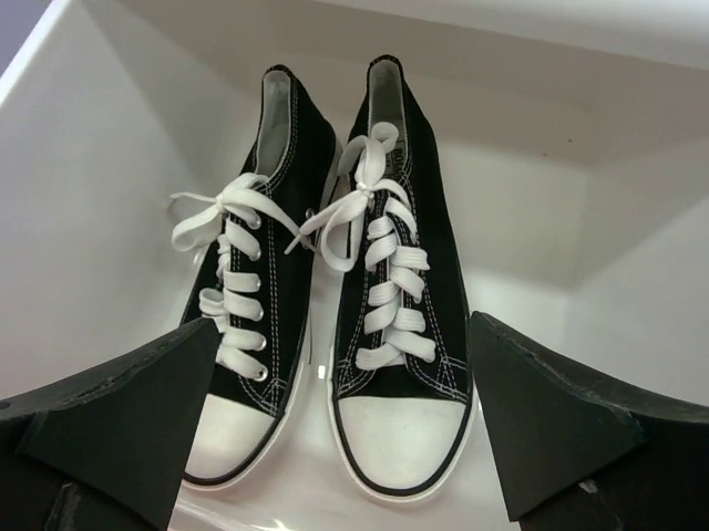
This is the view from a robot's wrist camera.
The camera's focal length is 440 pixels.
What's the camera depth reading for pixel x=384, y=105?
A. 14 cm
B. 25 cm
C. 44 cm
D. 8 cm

B

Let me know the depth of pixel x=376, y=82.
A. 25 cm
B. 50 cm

A

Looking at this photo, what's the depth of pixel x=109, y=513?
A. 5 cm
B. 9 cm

B

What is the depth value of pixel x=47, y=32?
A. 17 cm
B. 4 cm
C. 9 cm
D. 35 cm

A

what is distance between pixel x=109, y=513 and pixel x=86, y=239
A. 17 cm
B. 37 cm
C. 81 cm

A

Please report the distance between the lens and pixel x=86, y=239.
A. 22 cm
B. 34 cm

A

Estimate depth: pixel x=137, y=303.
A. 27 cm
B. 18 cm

A

